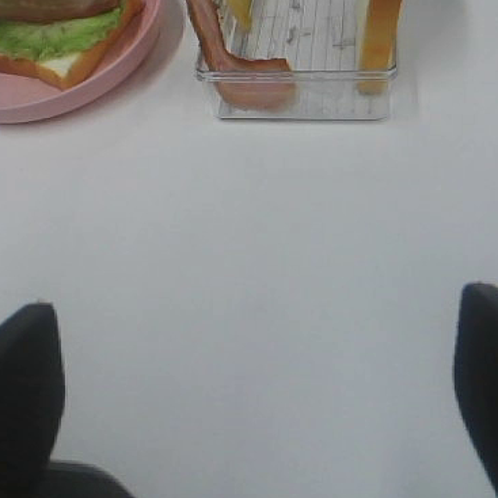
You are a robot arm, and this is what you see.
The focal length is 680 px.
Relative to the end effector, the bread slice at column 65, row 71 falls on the left.
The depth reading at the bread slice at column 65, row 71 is 502 mm.
